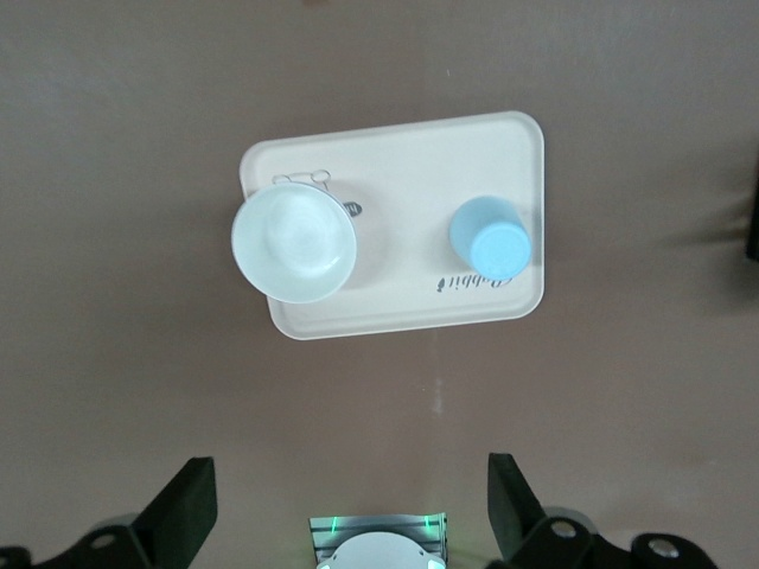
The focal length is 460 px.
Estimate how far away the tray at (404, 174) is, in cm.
50.3
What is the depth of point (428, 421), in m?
0.58
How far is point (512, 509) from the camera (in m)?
0.12
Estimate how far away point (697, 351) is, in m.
0.54
